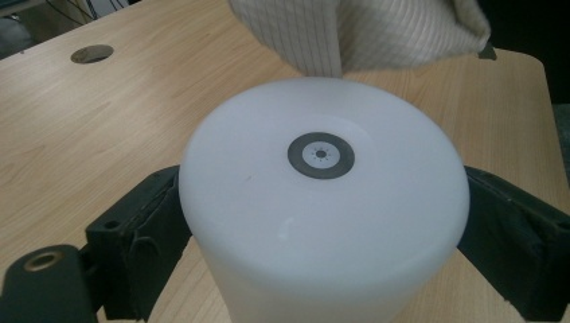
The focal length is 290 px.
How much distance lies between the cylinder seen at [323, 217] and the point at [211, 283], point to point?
My estimate is 14.1 cm.
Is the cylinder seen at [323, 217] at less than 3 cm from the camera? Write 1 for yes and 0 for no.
0
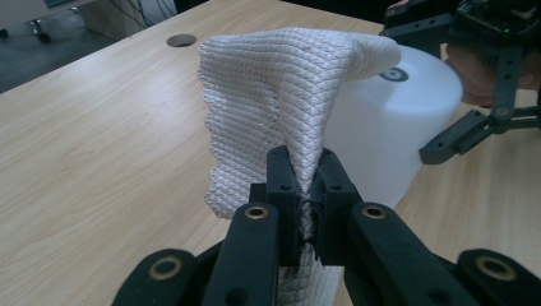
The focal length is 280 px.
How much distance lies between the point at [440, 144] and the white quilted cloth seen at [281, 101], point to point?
My estimate is 11.6 cm.
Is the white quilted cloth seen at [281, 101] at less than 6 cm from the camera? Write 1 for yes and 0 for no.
0
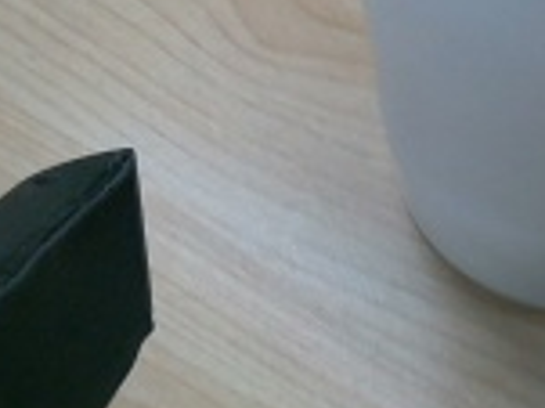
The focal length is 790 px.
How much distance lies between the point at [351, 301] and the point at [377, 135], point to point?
My estimate is 4.1 cm.
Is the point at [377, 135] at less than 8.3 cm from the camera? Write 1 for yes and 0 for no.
0
